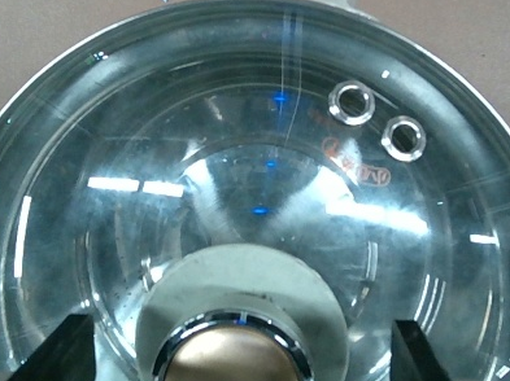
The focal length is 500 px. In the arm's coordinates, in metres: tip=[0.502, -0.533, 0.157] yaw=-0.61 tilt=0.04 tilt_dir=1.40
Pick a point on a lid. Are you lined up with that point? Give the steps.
Lid: pixel (275, 123)
Spot straight below the gripper: (243, 345)
Error right in the picture ≈ 0.011 m
Error up in the picture ≈ 0.073 m
Picture right, in the arm's axes = (cos(yaw), sin(yaw)) = (cos(-0.61), sin(-0.61)) = (0.820, -0.573)
Picture up, in the arm's axes = (-sin(yaw), cos(yaw)) = (0.573, 0.820)
Move = error right × picture right + error up × picture up = 0.011 × (0.820, -0.573) + 0.073 × (0.573, 0.820) = (0.051, 0.054) m
Target = tip + move = (0.502, -0.533) + (0.051, 0.054) = (0.553, -0.479) m
Distance to move = √(0.051² + 0.054²) = 0.074 m
Lined up (within 0.02 m)? 0.074 ≥ 0.02, so no
